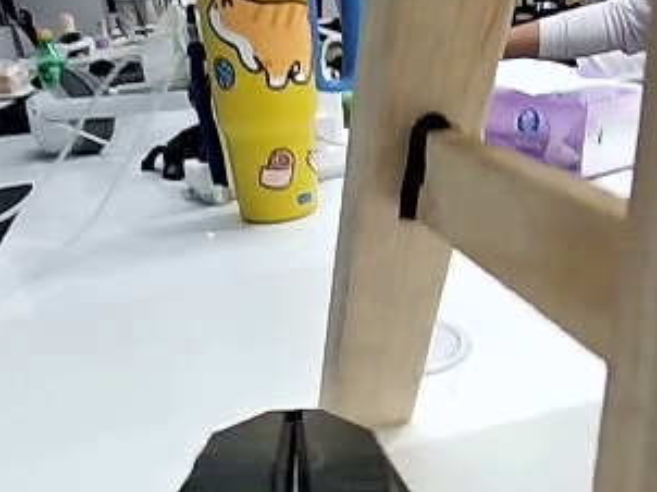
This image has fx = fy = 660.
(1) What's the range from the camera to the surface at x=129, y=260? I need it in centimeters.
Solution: approx. 50.1 centimeters
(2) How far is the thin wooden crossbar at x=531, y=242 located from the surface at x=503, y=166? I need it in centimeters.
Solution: approx. 2.2 centimeters
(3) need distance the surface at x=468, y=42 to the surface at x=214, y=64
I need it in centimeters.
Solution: approx. 37.4 centimeters
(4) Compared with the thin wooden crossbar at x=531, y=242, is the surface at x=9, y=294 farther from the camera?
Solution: yep
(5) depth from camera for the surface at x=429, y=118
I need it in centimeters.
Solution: approx. 19.0 centimeters
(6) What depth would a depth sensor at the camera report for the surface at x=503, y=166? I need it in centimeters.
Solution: approx. 14.5 centimeters
